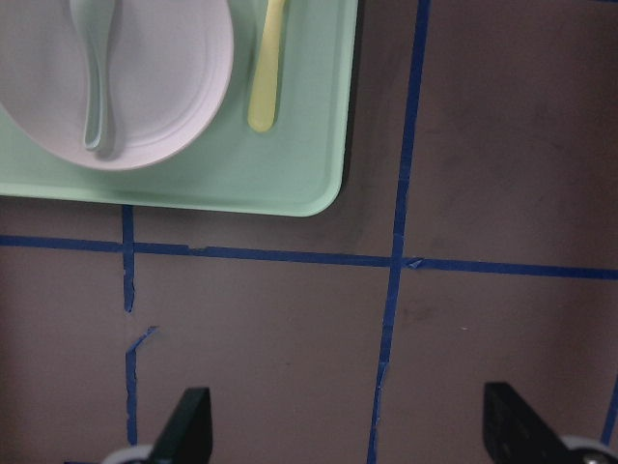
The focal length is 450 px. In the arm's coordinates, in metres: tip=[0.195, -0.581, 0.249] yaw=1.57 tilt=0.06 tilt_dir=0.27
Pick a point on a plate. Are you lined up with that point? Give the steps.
Plate: pixel (170, 58)
Where the gripper would land: (322, 254)
Offset right in the image ≈ -0.119 m
Offset up in the image ≈ 0.169 m
Image right, in the arm's axes = (cos(yaw), sin(yaw)) = (cos(1.57), sin(1.57)) = (0.001, 1.000)
Image up, in the arm's axes = (-sin(yaw), cos(yaw)) = (-1.000, 0.001)
Move = offset right × image right + offset up × image up = -0.119 × (0.001, 1.000) + 0.169 × (-1.000, 0.001) = (-0.169, -0.119) m
Target = tip + move = (0.195, -0.581) + (-0.169, -0.119) = (0.026, -0.700) m
Length of the move = √((-0.169)² + (-0.119)²) = 0.207 m
Lined up (within 0.02 m)? 0.207 ≥ 0.02, so no
